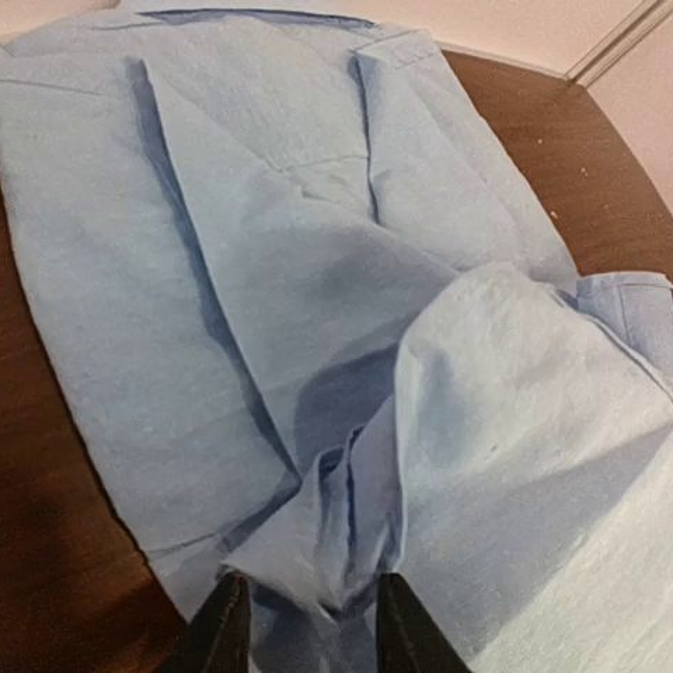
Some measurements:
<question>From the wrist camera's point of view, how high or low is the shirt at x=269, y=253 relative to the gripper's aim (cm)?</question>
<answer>5.2 cm up</answer>
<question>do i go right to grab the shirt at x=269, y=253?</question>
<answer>No</answer>
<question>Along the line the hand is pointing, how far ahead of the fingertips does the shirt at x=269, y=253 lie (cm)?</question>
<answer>9.6 cm</answer>
